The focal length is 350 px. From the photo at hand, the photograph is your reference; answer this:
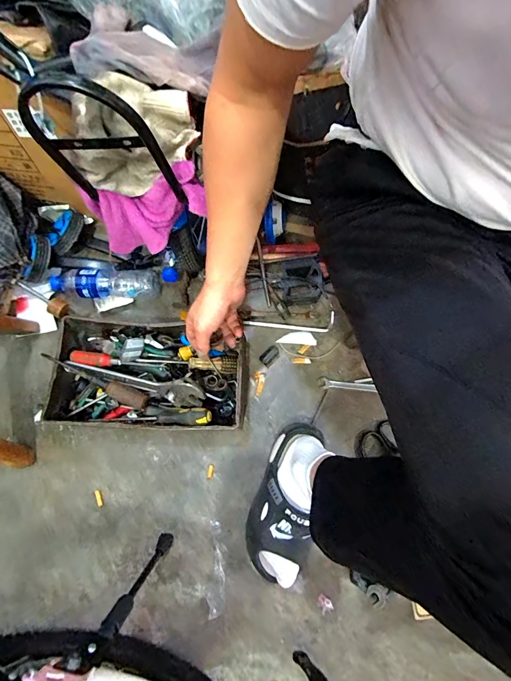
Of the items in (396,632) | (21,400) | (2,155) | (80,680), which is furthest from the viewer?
(21,400)

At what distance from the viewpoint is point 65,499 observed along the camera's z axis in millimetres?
689

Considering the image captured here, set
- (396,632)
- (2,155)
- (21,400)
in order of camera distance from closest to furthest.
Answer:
(396,632) → (2,155) → (21,400)

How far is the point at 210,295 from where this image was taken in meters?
0.491

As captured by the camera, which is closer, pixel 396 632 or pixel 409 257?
pixel 409 257

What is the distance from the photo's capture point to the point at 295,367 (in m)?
0.754

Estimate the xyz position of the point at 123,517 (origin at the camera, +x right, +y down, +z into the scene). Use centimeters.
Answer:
(-25.9, 34.8, 68.0)

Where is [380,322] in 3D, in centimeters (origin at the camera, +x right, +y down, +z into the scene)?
(10.7, -1.5, 29.8)

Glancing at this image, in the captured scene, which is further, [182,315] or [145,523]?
[182,315]

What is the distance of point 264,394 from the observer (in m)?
0.741

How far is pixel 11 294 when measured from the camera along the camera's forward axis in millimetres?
784

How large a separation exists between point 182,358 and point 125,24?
503 millimetres

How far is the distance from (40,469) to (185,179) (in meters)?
0.645

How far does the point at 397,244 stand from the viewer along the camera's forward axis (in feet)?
1.021

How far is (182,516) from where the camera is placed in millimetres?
669

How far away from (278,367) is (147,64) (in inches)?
21.55

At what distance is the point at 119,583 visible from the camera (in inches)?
25.43

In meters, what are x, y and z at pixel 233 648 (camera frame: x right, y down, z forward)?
(-0.040, 0.550, 0.618)

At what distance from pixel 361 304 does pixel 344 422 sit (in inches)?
17.86

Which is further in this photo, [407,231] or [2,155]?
[2,155]

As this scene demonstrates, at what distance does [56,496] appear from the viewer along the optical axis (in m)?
0.691

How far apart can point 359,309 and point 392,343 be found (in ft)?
0.169

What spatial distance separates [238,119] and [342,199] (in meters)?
0.128
